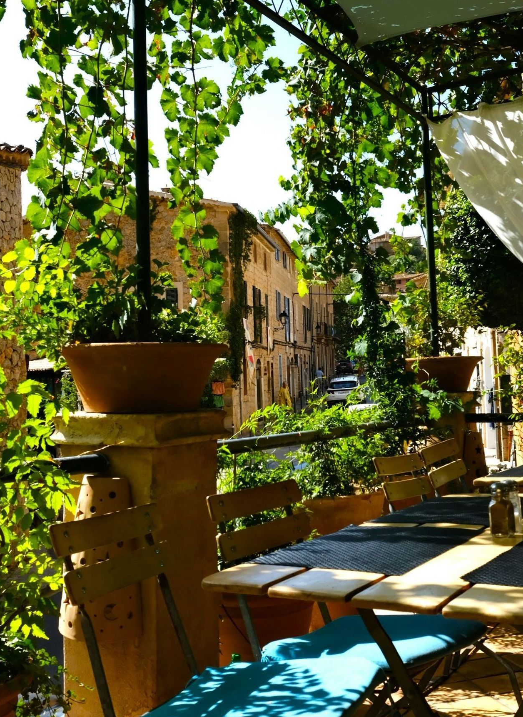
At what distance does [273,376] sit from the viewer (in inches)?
1230

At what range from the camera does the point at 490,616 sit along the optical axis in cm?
132

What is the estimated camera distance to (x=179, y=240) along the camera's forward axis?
10.7 feet

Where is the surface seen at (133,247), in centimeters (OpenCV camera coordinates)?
(-295, -254, 1841)

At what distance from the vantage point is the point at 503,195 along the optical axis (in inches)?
152

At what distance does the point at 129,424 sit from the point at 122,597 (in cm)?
48

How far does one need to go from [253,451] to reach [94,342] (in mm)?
1021

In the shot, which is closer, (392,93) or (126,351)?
(126,351)

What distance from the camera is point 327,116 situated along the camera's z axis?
4.78 metres

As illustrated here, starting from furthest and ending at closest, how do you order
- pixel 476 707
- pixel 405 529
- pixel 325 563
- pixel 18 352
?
pixel 18 352, pixel 476 707, pixel 405 529, pixel 325 563

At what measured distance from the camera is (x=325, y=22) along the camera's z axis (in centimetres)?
388

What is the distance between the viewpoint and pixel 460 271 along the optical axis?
30.9ft

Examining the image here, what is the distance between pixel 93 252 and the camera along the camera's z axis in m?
2.71

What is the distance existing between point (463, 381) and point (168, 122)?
242 centimetres

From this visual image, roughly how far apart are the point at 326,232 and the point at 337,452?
1.38 meters

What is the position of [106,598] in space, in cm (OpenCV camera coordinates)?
(-43, 66, 218)

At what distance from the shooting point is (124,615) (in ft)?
7.29

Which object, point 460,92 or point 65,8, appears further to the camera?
point 460,92

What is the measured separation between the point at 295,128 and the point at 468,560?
11.8ft

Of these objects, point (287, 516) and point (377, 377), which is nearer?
point (287, 516)

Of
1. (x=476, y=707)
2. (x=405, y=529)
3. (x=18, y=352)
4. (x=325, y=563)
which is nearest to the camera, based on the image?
(x=325, y=563)

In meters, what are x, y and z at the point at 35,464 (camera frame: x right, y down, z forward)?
(-0.54, 0.25, 1.92)

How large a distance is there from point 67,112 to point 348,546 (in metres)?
2.01
